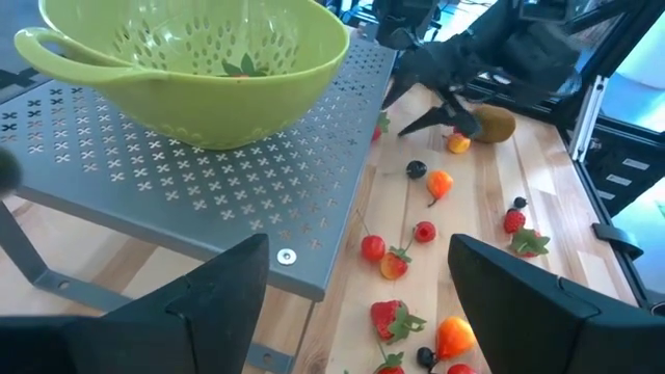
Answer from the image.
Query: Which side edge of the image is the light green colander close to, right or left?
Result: left
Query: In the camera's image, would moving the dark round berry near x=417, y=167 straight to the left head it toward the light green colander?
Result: yes
